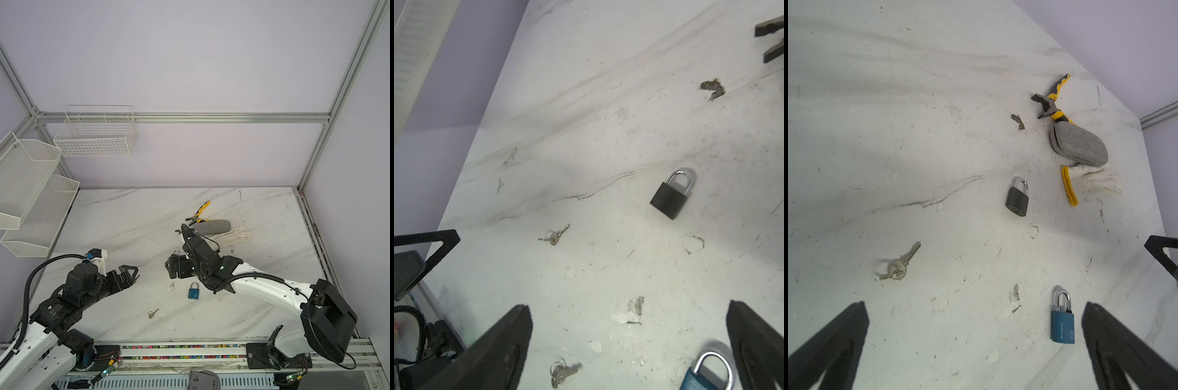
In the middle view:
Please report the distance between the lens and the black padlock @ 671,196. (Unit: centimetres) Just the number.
22.6
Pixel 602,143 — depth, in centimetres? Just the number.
32.0
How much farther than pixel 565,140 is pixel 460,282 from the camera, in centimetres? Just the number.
8.4
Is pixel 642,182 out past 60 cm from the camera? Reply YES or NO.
NO.
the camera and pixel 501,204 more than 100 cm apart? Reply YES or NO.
NO.
